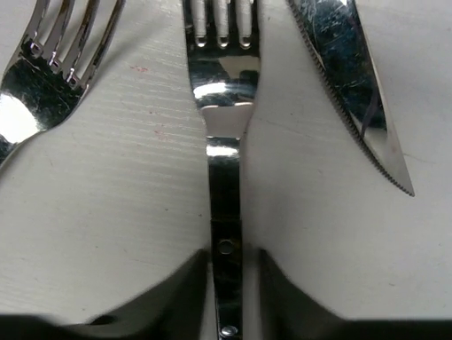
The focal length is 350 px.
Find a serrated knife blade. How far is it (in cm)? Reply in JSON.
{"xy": [353, 80], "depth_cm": 11.2}
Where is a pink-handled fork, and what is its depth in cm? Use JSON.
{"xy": [16, 98], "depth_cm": 11.9}
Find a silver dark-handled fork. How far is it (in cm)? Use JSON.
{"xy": [226, 160], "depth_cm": 12.4}
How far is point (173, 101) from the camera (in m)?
0.12
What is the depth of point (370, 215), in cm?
13.8
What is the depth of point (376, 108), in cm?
11.6
